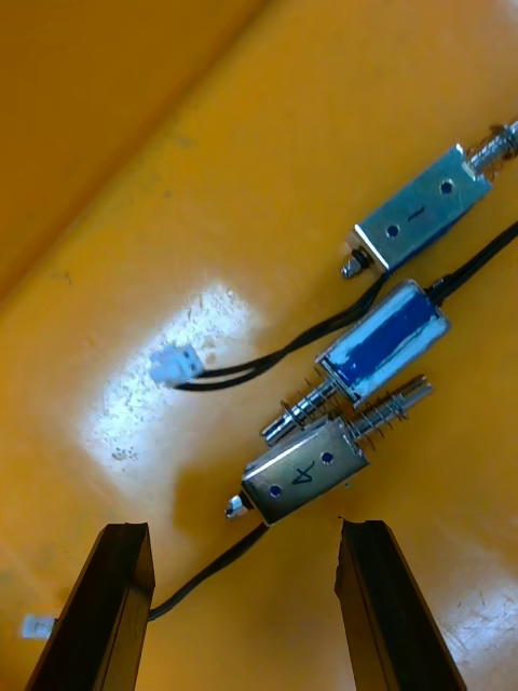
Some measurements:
Tell me if the white connector seen at 172,365 would slide into a 3 cm opening without touching the sides.
Options: Yes | No
Yes

Camera distance of the white connector seen at 172,365?
Options: 12.1 cm | 31.2 cm | 19.4 cm | 49.9 cm
12.1 cm

